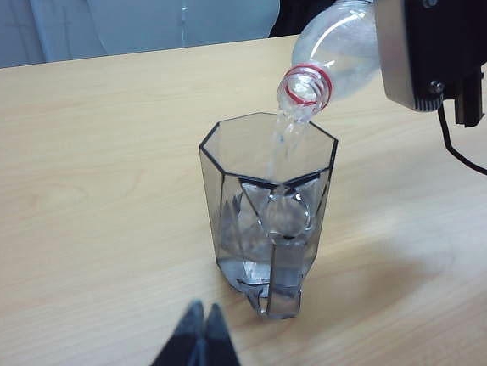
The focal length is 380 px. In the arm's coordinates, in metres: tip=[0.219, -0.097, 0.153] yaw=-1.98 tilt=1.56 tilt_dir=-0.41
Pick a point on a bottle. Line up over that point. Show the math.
Bottle: pixel (334, 52)
Going straight down, the gripper lands: below the image
Error right in the image ≈ 0.067 m
Error up in the image ≈ 0.186 m
Image right, in the arm's axes = (cos(yaw), sin(yaw)) = (cos(-1.98), sin(-1.98)) = (-0.398, -0.917)
Image up, in the arm's axes = (-sin(yaw), cos(yaw)) = (0.917, -0.398)
Move = error right × image right + error up × image up = 0.067 × (-0.398, -0.917) + 0.186 × (0.917, -0.398) = (0.144, -0.135) m
Goal = tip + move = (0.219, -0.097) + (0.144, -0.135) = (0.363, -0.232) m
Length of the move = √(0.144² + (-0.135)²) = 0.197 m
Lined up to begin with (within 0.02 m)? 0.197 ≥ 0.02, so no
